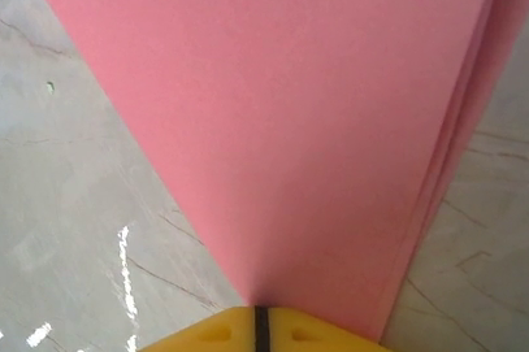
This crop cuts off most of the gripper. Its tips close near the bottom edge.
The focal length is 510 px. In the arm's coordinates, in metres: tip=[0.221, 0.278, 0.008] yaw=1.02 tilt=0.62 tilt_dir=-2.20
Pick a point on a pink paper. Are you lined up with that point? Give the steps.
Pink paper: pixel (272, 24)
Spot straight below the gripper: (270, 329)
Offset right in the picture ≈ 0.004 m
Offset up in the picture ≈ 0.057 m
Picture right, in the arm's axes = (cos(yaw), sin(yaw)) = (cos(1.02), sin(1.02)) = (0.523, 0.852)
Picture up, in the arm's axes = (-sin(yaw), cos(yaw)) = (-0.852, 0.523)
Move = offset right × picture right + offset up × picture up = 0.004 × (0.523, 0.852) + 0.057 × (-0.852, 0.523) = (-0.046, 0.033) m
Target = tip + move = (0.221, 0.278) + (-0.046, 0.033) = (0.175, 0.311) m
Length of the move = √((-0.046)² + 0.033²) = 0.057 m
Lined up (within 0.02 m)? 0.057 ≥ 0.02, so no
